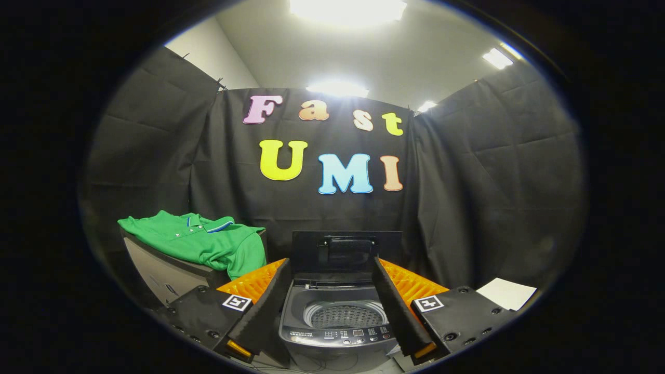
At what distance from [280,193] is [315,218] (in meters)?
0.28

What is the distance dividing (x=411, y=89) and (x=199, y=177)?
325.2 cm

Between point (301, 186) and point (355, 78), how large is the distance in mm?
2379

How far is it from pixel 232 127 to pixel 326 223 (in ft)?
3.29

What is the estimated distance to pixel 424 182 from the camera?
112.2 cm

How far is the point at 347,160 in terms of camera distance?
114.6cm

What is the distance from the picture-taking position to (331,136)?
45.59 inches

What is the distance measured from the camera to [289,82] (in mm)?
2173

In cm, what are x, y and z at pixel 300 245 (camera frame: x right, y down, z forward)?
(-11.3, 18.4, 49.4)

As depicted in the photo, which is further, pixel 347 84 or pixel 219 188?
pixel 347 84

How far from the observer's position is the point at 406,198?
1.19 metres

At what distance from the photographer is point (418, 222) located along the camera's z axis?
1.04 m

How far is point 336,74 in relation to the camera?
2012mm

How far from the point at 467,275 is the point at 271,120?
1778 millimetres

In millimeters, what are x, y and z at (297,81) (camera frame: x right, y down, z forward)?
(-646, -2121, 2165)

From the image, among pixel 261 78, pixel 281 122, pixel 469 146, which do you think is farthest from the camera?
pixel 261 78

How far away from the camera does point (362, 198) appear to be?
3.693ft

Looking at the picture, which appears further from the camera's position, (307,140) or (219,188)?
(307,140)

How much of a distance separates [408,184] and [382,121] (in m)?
0.63

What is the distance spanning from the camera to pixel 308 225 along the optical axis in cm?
103.1

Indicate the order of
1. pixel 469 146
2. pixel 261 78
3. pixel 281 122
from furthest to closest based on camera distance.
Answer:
pixel 261 78
pixel 281 122
pixel 469 146

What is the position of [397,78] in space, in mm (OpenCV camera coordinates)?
(977, -2134, 1998)

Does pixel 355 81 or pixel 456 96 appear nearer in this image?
pixel 456 96
